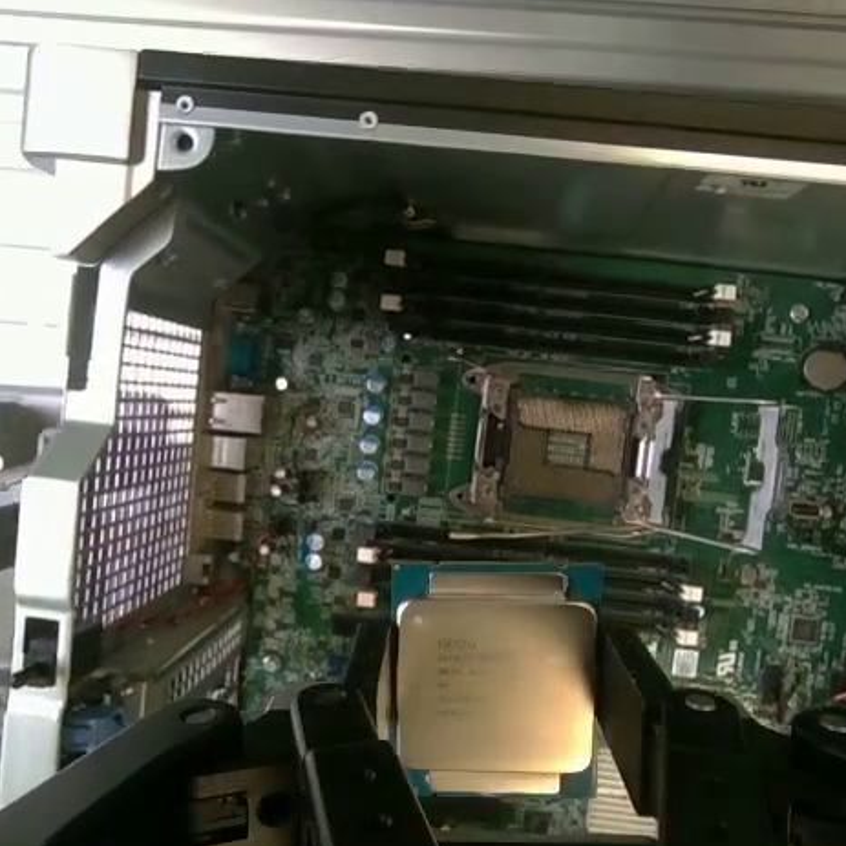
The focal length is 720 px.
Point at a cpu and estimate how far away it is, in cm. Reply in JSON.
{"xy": [497, 680], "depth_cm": 13.5}
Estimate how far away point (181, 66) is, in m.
0.191
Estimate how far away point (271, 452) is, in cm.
34.7
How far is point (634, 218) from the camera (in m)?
0.278
